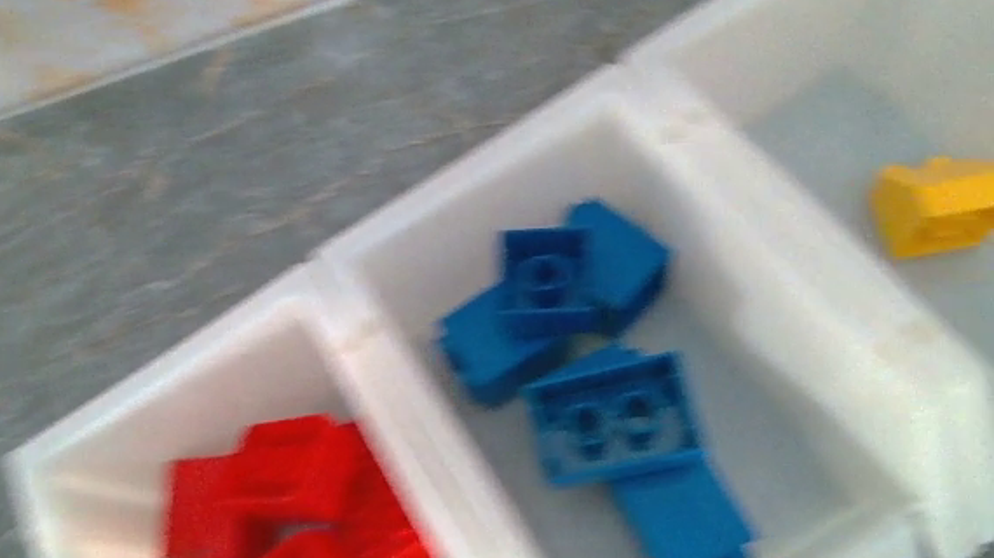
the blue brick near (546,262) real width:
1.1 inches
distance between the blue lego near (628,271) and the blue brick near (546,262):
1.4 inches
